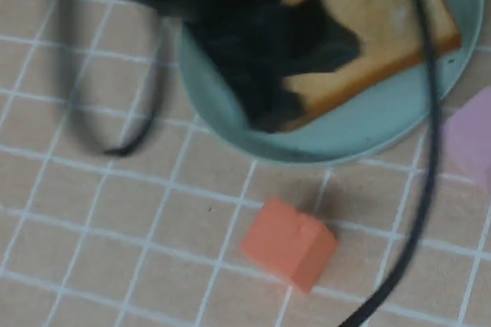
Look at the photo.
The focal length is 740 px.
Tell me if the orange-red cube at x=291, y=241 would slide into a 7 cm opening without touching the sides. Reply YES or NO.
YES
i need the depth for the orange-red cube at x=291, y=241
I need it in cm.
39.3
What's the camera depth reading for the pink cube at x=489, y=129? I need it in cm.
37.7
